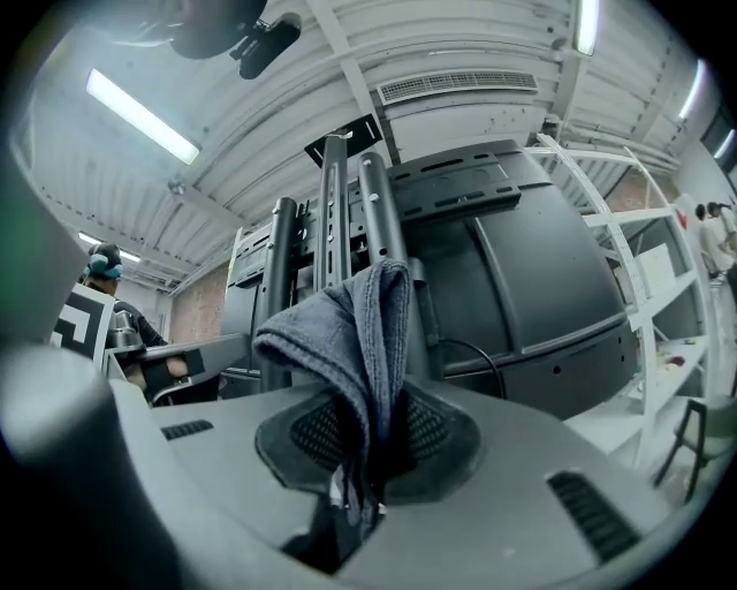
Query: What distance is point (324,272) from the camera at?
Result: Looking through the camera, point (324,272) is about 295 mm away.
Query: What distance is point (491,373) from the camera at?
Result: Looking through the camera, point (491,373) is about 221 mm away.
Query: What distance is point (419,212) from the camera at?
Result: Looking through the camera, point (419,212) is about 257 mm away.
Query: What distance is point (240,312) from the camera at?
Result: Looking through the camera, point (240,312) is about 512 mm away.
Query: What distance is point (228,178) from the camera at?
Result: Looking through the camera, point (228,178) is about 1415 mm away.
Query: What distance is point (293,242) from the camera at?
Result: Looking through the camera, point (293,242) is about 339 mm away.
